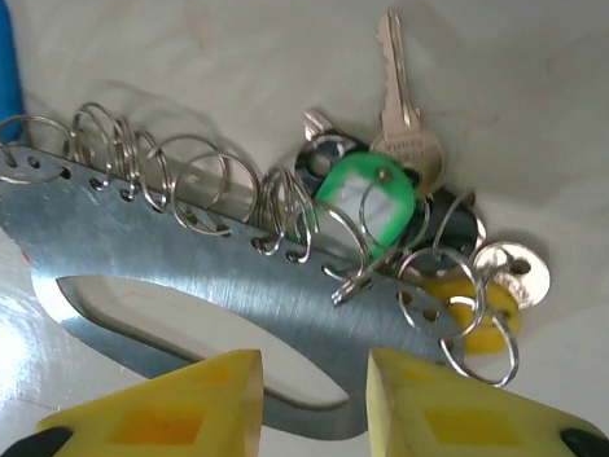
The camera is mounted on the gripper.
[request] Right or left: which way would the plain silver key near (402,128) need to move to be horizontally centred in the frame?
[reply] Left.
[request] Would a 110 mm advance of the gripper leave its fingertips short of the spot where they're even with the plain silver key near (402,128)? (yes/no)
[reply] No.
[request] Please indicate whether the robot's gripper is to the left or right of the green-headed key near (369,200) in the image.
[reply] Left.
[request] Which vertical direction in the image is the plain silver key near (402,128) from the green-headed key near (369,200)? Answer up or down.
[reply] Up.
